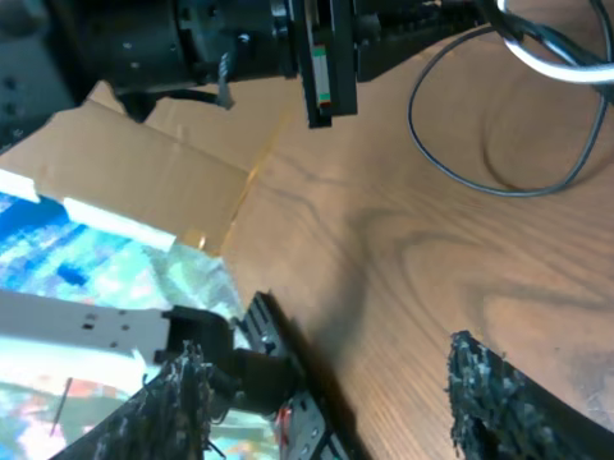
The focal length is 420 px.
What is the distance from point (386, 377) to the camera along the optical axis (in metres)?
0.365

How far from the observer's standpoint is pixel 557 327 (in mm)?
254

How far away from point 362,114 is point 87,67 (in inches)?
17.50

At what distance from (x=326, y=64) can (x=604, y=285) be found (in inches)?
8.02

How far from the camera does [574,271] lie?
25.7 cm

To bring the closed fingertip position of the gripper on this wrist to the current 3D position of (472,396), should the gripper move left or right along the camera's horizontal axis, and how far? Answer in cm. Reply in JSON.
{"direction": "right", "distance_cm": 2.8}

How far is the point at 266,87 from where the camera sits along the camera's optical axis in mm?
903

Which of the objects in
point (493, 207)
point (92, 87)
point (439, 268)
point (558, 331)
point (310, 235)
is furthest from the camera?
point (310, 235)

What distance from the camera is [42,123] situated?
0.206 meters

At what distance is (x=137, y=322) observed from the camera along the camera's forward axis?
38.0 centimetres

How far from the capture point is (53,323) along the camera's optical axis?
344 millimetres

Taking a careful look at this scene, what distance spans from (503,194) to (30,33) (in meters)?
0.317

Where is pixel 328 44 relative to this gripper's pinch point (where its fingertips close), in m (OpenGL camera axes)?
(0.008, 0.119, -0.093)

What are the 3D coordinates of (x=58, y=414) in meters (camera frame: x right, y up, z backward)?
(-0.587, -0.437, -0.987)

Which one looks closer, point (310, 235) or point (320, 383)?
point (320, 383)

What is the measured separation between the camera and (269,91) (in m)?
0.907

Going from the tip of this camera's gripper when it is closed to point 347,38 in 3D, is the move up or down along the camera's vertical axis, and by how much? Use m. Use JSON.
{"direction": "up", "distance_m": 0.121}

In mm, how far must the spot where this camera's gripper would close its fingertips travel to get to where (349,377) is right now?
336

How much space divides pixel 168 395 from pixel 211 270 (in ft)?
3.096

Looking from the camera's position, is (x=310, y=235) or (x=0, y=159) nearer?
(x=310, y=235)

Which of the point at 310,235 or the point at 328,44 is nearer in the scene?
the point at 328,44

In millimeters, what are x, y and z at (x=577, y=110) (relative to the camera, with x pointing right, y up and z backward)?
(198, 87, -296)

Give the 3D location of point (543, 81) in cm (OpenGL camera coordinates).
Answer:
(19.4, 12.2, -33.3)

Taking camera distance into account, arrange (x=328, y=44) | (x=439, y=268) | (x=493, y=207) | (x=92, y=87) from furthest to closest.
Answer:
(x=439, y=268), (x=493, y=207), (x=92, y=87), (x=328, y=44)

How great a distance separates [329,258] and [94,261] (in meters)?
0.616

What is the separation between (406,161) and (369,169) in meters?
0.072

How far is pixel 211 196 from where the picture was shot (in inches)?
36.98
